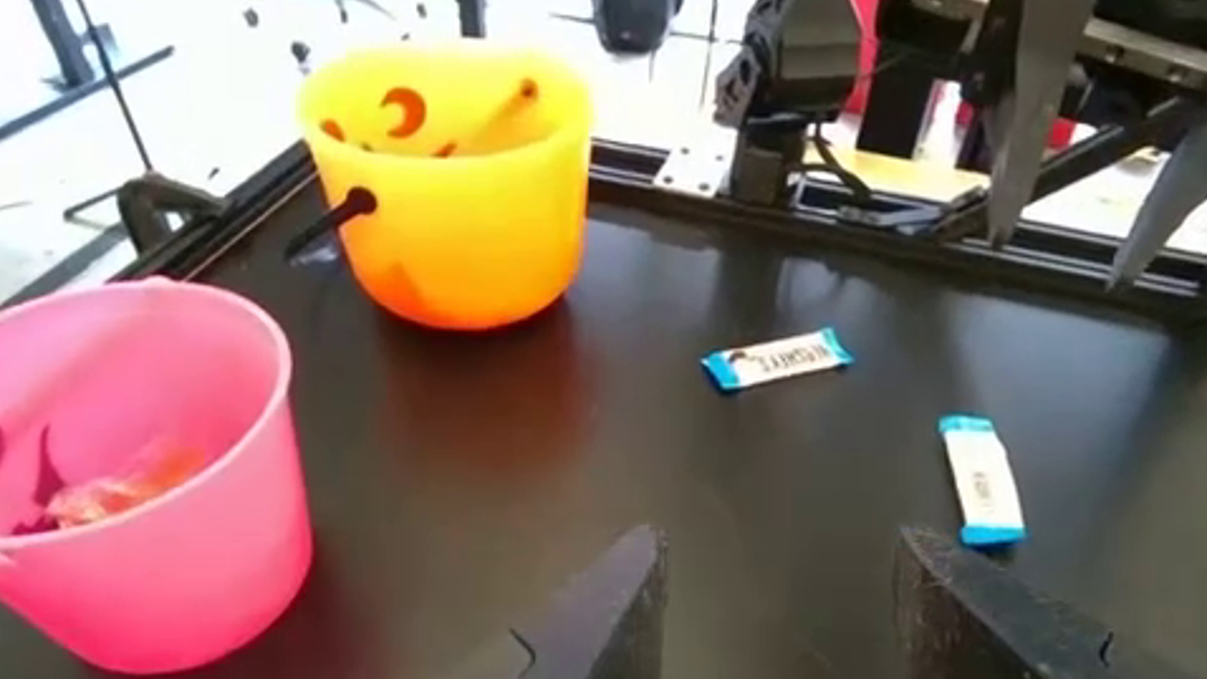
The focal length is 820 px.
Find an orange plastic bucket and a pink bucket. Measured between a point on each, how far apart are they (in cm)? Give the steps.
Orange plastic bucket: at (448, 124), depth ≈ 56.5 cm
Pink bucket: at (117, 367), depth ≈ 37.3 cm
Difference in the image plane ≈ 20.7 cm
Depth difference = 56.5 − 37.3 = 19.2 cm
Distance = √(difference in the image plane² + depth difference²) = √(20.7² + 19.2²) = 28.2 cm
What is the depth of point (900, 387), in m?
0.526
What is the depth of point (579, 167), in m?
0.485
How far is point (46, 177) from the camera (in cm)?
218.6
